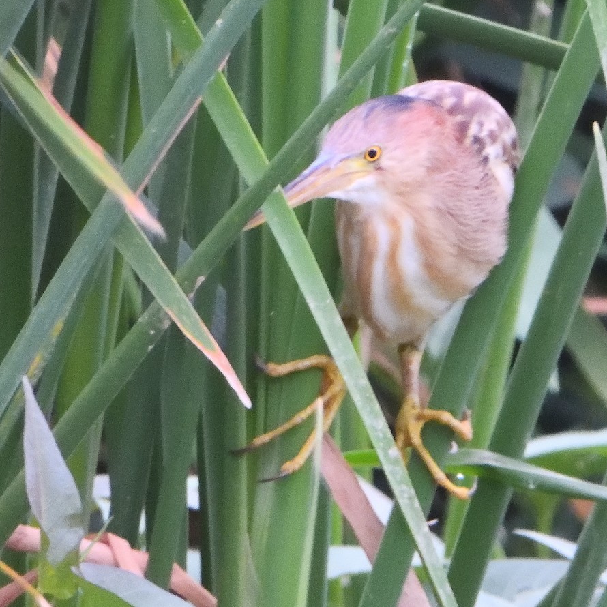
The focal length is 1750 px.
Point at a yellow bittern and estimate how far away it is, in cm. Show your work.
Location: (409, 231)
Endpoints: (294, 470), (438, 80)
Apparent span = √((438 − 294)² + (470 − 80)²) = 416 px
Real span ≈ 15.5 cm
Distance from the camera = focal length × real span / apparent span = 1750 × 15.5 / 416 = 65.2 cm
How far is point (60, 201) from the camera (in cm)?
58.5
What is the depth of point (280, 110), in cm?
52.3
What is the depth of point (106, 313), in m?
0.57
